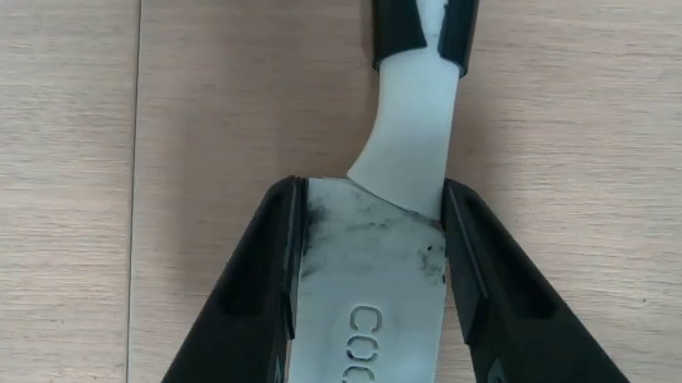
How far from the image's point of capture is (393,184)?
0.394 ft

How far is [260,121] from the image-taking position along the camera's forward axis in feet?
0.437

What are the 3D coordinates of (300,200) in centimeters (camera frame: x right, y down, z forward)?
(-1.2, 0.3, 11.7)

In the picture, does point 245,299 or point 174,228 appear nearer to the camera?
point 245,299

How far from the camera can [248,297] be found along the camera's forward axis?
86 millimetres

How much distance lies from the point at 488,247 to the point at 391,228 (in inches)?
1.15

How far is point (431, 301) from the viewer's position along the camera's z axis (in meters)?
0.116

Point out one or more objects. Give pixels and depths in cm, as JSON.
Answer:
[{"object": "knife", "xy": [400, 166], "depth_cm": 12.0}]

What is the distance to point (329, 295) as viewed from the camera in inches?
4.53

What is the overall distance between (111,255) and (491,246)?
0.113 m

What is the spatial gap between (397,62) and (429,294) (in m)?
0.067

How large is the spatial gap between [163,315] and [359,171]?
0.250 feet

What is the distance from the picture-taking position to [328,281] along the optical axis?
116 millimetres

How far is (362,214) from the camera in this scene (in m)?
0.119

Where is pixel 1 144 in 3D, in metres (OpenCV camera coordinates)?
(-0.107, -0.015, 0.131)

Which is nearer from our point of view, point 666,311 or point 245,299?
point 245,299

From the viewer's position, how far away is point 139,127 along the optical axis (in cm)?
13.2
